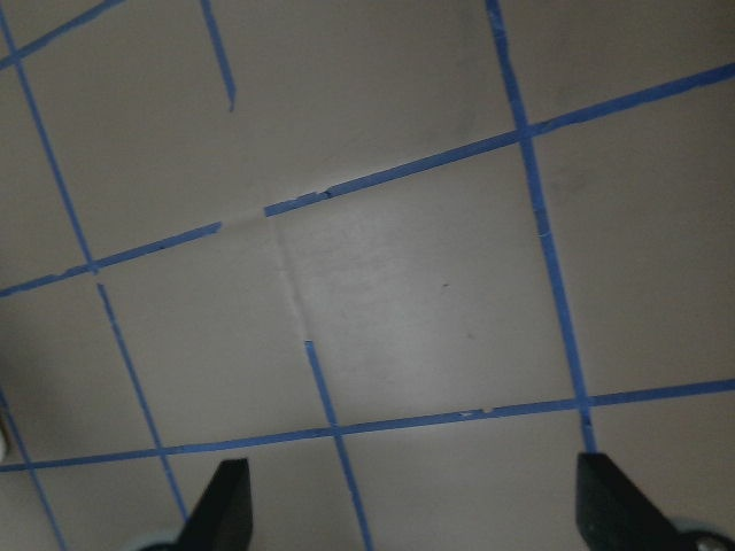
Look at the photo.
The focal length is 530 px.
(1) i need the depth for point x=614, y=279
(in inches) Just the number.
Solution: 17.4
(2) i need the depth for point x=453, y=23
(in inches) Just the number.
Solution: 16.9
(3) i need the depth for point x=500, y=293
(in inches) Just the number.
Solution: 18.7
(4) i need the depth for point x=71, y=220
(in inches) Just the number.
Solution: 23.8
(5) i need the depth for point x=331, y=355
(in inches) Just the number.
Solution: 21.4
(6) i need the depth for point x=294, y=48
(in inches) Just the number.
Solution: 18.7
